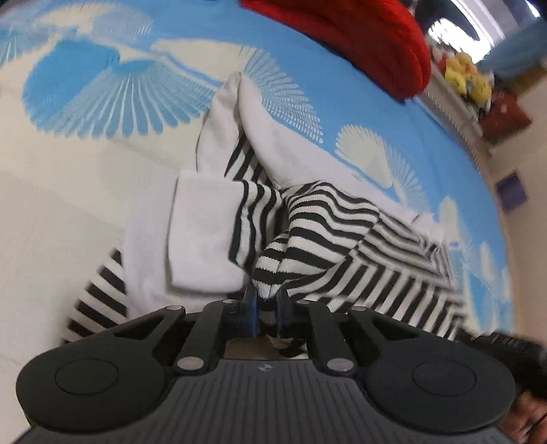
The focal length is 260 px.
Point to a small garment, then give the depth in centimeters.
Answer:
(321, 225), 18.2 centimeters

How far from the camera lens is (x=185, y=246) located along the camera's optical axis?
0.181 meters

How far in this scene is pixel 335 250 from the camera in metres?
0.181

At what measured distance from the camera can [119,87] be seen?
0.667 ft

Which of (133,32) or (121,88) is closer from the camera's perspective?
(121,88)

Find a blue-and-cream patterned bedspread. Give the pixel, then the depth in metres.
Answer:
(85, 102), 0.180 metres

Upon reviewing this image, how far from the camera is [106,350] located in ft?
0.187

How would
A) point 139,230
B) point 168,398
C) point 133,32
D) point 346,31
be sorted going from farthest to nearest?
point 346,31, point 133,32, point 139,230, point 168,398

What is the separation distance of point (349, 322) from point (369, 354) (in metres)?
0.021

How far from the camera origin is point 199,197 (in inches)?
7.81

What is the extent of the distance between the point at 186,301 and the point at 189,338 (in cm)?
10.7

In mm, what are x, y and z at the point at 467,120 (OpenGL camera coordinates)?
(1097, 596, -992)

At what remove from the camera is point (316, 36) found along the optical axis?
1.660 feet

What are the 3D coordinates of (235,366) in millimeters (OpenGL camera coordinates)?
(-9, -36, -58)

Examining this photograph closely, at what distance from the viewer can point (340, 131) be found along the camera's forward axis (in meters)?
0.368

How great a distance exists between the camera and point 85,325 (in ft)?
0.427

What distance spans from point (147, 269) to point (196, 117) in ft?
0.530

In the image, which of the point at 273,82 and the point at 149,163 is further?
the point at 273,82

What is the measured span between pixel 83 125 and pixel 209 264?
0.576 feet
